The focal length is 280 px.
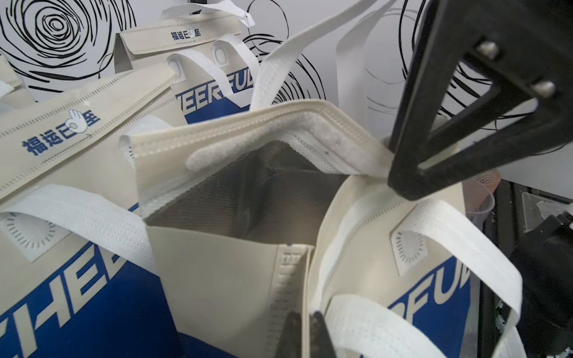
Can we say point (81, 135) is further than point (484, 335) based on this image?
No

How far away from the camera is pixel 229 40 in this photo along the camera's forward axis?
1.394 ft

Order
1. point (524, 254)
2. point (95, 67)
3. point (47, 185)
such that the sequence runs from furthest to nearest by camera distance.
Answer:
1. point (95, 67)
2. point (524, 254)
3. point (47, 185)

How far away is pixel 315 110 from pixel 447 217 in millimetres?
96

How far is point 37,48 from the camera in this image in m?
0.506

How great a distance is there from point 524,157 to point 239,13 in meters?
0.394

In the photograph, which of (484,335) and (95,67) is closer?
(484,335)

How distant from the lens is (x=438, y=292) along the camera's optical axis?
0.162 metres

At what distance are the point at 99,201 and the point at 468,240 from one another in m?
0.216

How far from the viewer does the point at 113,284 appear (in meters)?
0.214

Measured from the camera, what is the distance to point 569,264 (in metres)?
0.241

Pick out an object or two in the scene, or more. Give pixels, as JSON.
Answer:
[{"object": "fuzzy fastening strip", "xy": [235, 154]}]

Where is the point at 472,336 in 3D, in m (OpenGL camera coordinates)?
(0.222, -0.175, -0.329)

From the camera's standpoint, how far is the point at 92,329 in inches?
8.17

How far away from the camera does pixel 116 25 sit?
0.595 metres

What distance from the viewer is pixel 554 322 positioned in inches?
10.44

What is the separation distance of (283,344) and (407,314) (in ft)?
0.322

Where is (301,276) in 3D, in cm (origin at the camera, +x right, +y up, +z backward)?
(0.6, -3.2, -9.9)
